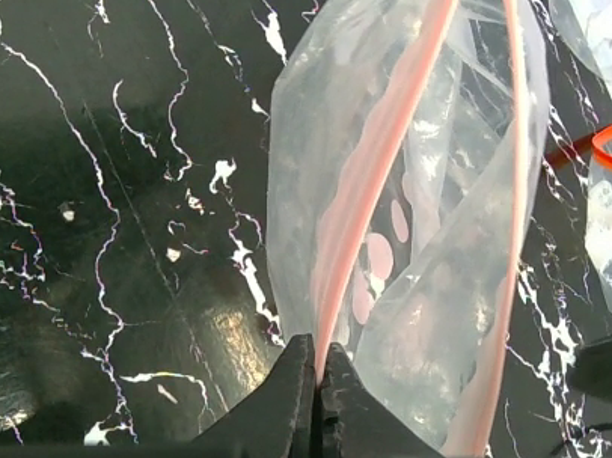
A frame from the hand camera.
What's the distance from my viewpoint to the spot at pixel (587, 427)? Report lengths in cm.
Approximately 41.9 cm.
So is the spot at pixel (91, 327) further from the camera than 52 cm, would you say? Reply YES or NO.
NO.
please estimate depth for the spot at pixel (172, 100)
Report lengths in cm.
Approximately 30.6 cm.
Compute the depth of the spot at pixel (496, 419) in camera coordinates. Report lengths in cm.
Approximately 36.8 cm.
